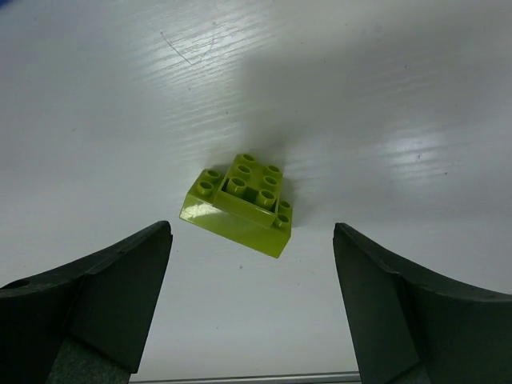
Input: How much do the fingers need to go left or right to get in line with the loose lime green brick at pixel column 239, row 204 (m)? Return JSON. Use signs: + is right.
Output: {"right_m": -0.006}
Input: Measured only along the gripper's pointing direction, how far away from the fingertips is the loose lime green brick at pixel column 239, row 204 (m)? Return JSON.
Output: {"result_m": 0.016}
